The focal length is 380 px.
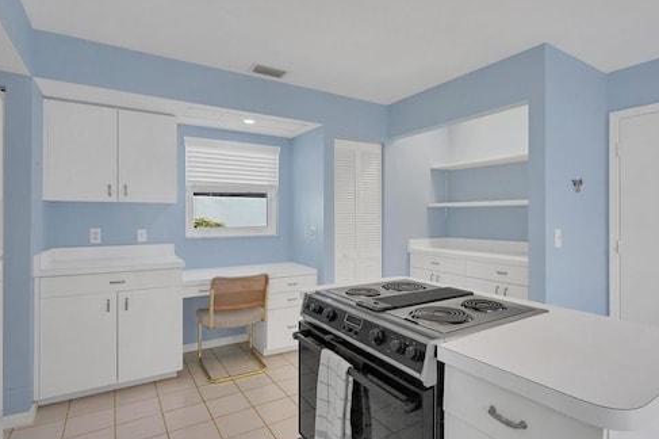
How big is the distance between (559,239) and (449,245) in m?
1.78

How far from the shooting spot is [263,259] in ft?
13.8

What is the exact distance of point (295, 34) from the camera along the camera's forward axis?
8.13 ft

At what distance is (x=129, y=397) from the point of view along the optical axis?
9.73ft

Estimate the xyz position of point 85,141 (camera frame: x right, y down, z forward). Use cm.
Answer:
(-186, -61, 306)

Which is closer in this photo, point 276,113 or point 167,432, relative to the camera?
point 167,432

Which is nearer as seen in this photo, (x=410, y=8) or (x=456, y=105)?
(x=410, y=8)

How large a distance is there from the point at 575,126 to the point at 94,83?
11.4 ft

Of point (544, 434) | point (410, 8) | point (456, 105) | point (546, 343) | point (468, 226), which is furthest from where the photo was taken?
point (468, 226)

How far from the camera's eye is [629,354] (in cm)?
106

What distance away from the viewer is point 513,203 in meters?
3.13

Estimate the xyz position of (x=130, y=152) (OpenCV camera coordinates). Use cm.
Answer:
(-161, -56, 322)

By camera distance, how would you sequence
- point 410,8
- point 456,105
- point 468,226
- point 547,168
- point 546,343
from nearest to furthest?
1. point 546,343
2. point 410,8
3. point 547,168
4. point 456,105
5. point 468,226

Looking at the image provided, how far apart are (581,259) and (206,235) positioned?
332 cm

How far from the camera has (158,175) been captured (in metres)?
3.33

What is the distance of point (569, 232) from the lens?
266 cm

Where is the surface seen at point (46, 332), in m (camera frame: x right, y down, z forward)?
(-1.89, 0.75, 2.78)

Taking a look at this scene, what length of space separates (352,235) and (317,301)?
2.14m

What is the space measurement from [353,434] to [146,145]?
2.79 m

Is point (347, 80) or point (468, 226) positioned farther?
point (468, 226)

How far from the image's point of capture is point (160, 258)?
11.7 ft

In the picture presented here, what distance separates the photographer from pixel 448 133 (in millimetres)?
4504

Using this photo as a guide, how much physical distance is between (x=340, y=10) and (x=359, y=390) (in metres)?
1.97
